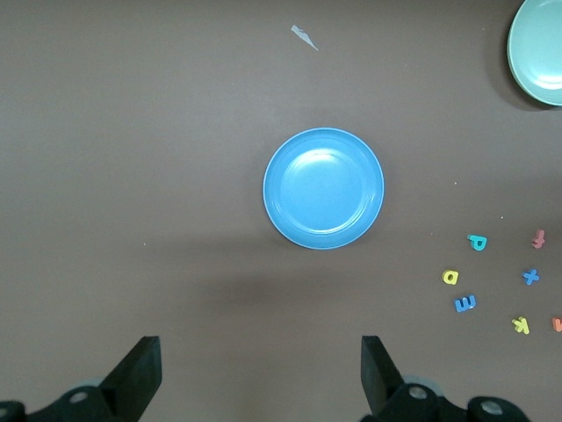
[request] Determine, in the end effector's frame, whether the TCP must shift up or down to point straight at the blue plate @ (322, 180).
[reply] up
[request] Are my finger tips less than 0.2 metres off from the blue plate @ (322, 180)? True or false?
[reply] false
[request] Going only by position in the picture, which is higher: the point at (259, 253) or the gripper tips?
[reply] the point at (259, 253)
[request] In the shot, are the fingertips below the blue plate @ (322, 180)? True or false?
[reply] true
